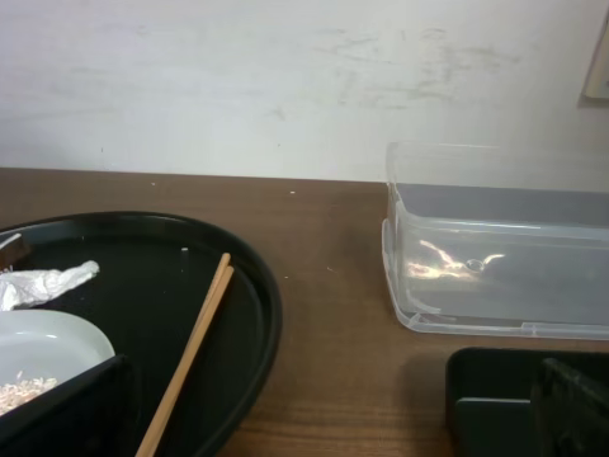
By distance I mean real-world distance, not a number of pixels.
Length of the straight line joining the spot at pixel 135,125 and the spot at pixel 294,130? approx 22.9 cm
Which one is closer up, the spot at pixel 314,203 or the spot at pixel 311,370? The spot at pixel 311,370 sits closer.
How far is the spot at pixel 171,326 from where the picture was taken? 34.8 cm, roughly.
Camera distance of the spot at pixel 135,125? I'd say 60.5 cm.
How far off is the spot at pixel 31,334 from whoever took this picture? About 32.7 cm from the camera.
Estimate how far the spot at pixel 171,326 lies from the spot at pixel 600,147 in the physical scene. Roughly 61.0 cm.
Distance of the spot at pixel 294,130 from the lens? About 58.9 cm.
From this vantage point, how far off is the spot at pixel 600,147? The depth is 56.0 cm.
